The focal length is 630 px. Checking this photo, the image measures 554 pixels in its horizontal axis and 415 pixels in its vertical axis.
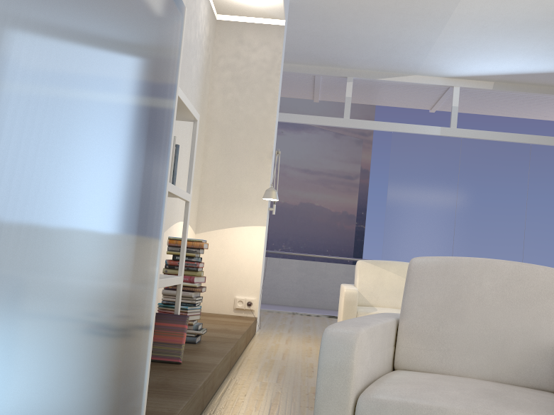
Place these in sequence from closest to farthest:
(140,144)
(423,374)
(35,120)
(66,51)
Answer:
1. (35,120)
2. (66,51)
3. (140,144)
4. (423,374)

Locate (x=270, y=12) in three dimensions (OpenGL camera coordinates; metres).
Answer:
(-0.06, 1.97, -6.40)

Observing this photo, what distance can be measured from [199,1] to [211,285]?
2718 mm

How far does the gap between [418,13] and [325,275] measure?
4542mm

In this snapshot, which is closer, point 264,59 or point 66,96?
point 66,96

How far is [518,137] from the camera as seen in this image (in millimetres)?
8925

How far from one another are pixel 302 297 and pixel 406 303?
7486 millimetres

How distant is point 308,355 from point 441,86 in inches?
215

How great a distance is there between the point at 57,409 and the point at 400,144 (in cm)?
819

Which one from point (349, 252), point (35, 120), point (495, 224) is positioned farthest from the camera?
point (349, 252)

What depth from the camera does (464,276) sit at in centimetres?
255

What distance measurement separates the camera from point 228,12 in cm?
652

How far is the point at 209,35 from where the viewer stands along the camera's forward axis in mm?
6273

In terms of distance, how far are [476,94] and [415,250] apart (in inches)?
102

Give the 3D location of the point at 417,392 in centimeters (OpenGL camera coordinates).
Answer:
(46, -61, -203)

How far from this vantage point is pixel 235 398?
340cm

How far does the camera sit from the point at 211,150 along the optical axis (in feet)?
21.3

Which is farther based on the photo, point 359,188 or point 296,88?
point 359,188

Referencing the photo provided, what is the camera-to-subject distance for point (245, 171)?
21.2ft

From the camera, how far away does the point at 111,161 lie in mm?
1433

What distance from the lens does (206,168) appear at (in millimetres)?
6475

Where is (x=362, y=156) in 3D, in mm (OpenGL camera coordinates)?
(2294, 1371, -16772)

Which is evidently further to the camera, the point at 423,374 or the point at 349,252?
the point at 349,252
